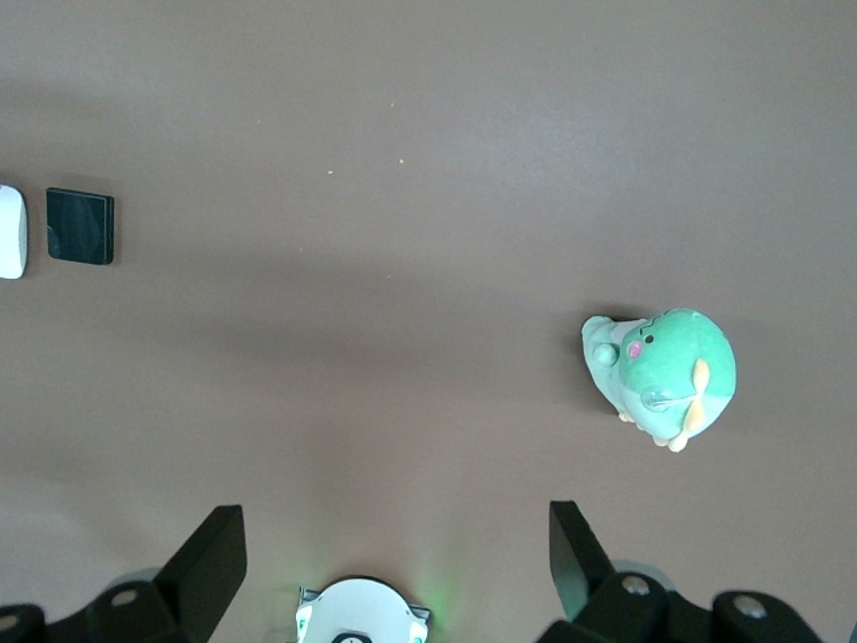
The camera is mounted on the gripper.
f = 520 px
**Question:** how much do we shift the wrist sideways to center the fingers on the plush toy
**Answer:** Right by 221 mm.

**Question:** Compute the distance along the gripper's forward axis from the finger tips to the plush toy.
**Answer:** 294 mm.

